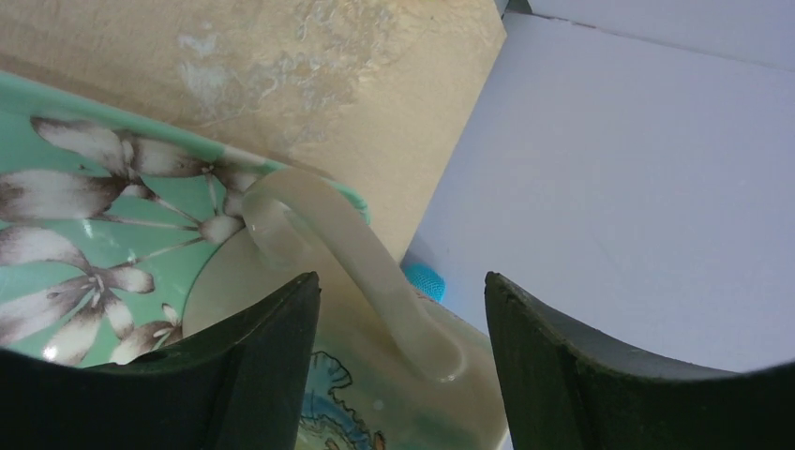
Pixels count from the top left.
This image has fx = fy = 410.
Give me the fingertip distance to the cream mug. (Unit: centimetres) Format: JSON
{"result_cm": 3.2}
